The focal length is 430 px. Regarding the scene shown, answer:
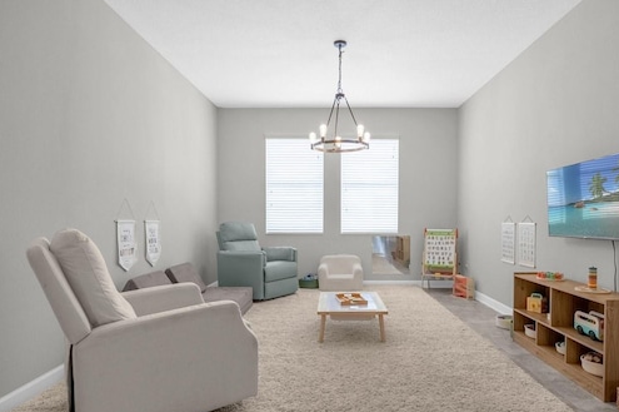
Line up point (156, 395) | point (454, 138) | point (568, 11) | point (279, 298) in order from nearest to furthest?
point (156, 395) → point (568, 11) → point (279, 298) → point (454, 138)

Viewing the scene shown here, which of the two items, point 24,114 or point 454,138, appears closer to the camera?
point 24,114

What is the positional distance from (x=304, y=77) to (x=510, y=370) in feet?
13.5

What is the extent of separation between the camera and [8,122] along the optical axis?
8.51 feet

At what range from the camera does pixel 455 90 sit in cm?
603

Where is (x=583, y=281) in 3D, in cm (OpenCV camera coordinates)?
(222, 61, 332)

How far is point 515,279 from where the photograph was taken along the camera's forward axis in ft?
12.6

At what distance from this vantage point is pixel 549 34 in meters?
4.00

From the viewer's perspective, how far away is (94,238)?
136 inches

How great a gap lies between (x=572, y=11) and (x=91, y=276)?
4135mm

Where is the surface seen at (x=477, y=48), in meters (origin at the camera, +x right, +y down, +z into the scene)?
(1.78, -1.66, 4.51)

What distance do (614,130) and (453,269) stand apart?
3645mm

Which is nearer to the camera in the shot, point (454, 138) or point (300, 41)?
point (300, 41)

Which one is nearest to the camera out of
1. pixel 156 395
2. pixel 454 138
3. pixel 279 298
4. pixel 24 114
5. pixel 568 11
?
pixel 156 395

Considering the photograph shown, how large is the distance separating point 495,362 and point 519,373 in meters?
0.25

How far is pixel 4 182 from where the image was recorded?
2.55 meters

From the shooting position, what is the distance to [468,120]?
6427mm

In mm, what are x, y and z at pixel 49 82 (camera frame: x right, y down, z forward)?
(-1716, -814, 2974)

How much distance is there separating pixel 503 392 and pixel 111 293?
233cm

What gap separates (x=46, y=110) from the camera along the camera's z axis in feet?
9.65

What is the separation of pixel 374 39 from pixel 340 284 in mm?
3117

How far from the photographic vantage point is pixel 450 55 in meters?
4.73
